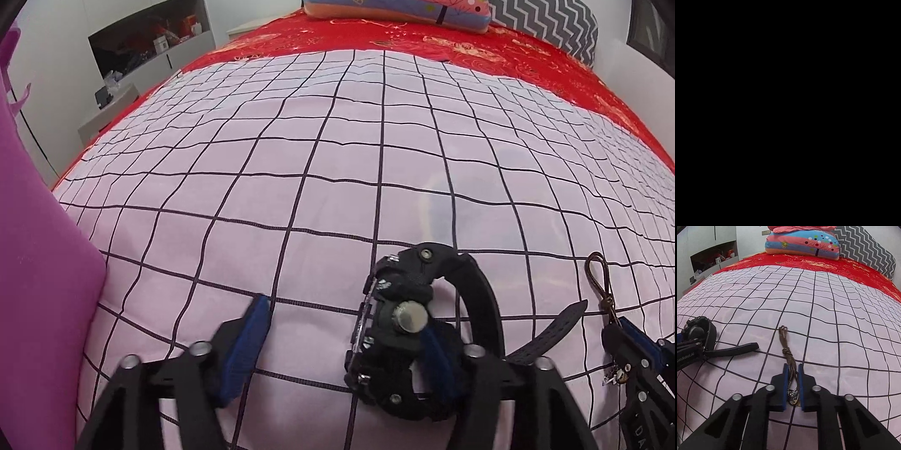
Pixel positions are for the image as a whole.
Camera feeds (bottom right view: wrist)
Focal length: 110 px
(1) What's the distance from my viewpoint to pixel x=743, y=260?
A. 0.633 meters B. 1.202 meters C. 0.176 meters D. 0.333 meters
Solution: A
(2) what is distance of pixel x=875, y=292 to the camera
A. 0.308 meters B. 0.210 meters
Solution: A
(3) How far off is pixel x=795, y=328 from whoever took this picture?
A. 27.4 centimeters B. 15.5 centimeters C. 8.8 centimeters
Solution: B
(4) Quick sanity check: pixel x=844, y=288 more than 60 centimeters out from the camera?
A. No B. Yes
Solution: A
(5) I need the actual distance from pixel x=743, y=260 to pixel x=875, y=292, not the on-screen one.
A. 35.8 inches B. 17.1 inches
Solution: A
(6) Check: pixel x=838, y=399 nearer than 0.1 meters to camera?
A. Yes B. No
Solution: A
